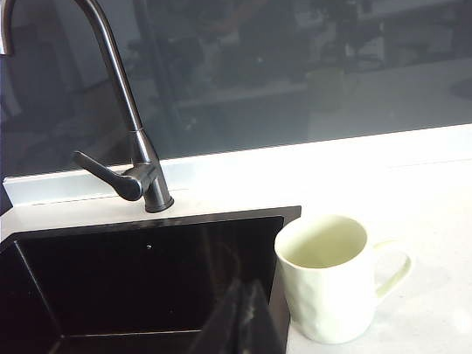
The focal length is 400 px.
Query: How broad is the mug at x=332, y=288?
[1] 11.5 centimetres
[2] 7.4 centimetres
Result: 1
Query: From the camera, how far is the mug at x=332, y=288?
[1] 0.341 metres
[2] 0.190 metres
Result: 1
